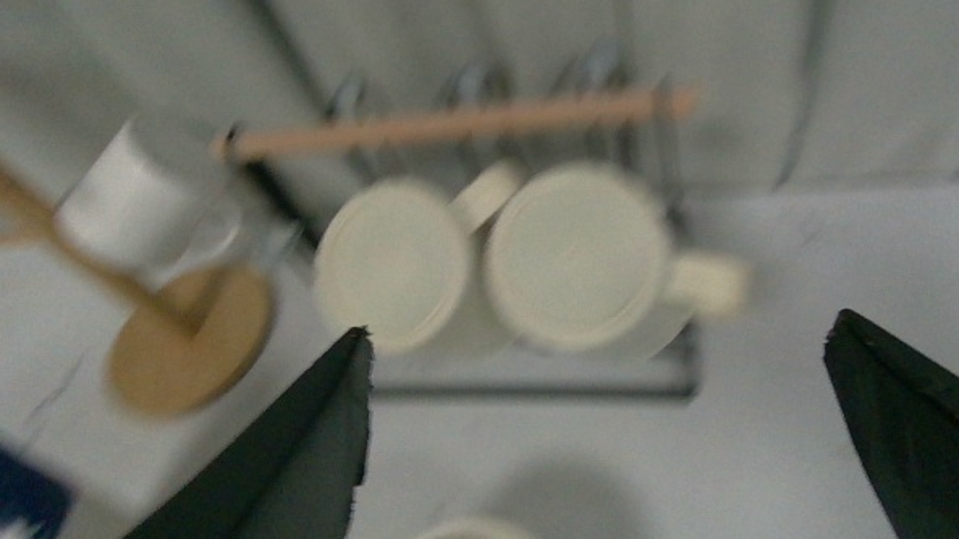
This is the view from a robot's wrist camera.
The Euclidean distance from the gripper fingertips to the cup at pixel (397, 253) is 179 millimeters.
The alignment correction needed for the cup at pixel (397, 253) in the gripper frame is 59 millimeters left and 89 millimeters down.
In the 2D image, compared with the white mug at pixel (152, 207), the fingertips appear lower.
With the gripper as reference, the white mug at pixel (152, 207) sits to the left.
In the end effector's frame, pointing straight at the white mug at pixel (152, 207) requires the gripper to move down.
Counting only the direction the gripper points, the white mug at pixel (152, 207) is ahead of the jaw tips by 218 millimeters.
